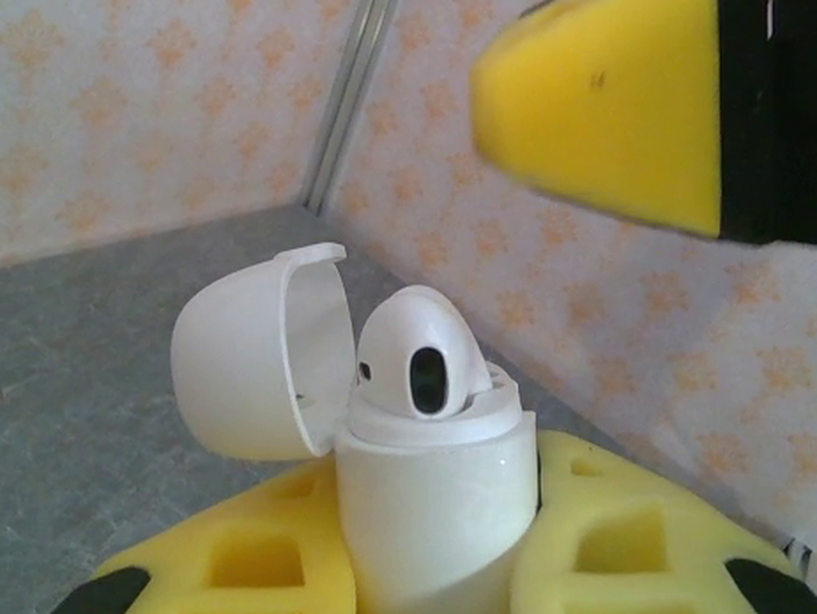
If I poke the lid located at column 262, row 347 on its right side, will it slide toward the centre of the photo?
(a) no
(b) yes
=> (a)
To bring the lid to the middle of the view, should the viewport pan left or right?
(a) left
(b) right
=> (a)
